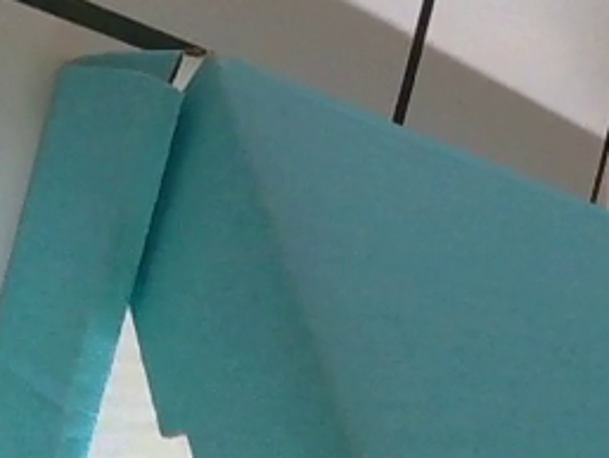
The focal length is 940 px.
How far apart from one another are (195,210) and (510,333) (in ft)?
0.194

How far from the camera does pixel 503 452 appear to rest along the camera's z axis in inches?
5.30

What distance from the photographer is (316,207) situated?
13.8 cm

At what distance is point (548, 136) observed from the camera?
0.827ft

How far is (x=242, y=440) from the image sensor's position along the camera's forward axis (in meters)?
0.127

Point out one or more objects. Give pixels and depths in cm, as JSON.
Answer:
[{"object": "teal card", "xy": [501, 392], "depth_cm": 14.5}]

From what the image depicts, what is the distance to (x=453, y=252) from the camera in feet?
0.530

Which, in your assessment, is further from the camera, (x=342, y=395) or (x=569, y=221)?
(x=569, y=221)

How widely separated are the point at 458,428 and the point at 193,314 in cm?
4.1

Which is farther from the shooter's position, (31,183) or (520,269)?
(520,269)

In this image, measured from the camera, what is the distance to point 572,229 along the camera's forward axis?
0.685ft

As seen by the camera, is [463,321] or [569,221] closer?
[463,321]

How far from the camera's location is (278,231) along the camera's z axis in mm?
129

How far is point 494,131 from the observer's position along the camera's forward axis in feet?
0.766

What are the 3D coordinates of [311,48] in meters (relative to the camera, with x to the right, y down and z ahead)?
(0.002, -0.035, 0.182)

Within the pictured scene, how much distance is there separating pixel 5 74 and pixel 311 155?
0.153ft

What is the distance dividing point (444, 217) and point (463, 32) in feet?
0.218

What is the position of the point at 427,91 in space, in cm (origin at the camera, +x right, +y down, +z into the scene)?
(2.8, -3.1, 21.0)
